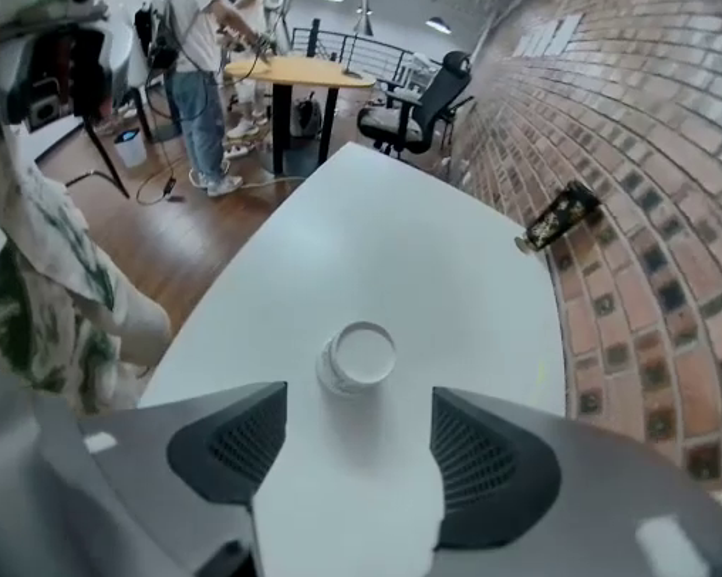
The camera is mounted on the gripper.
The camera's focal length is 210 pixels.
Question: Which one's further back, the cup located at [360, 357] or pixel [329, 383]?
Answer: pixel [329, 383]

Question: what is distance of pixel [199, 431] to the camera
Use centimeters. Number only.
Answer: 5.2

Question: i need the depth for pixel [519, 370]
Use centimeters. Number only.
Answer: 30.3

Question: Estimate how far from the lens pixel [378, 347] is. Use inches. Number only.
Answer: 7.1

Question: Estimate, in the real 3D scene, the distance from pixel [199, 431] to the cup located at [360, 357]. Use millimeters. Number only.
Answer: 132

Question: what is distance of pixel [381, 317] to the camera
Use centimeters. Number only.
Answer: 29.6

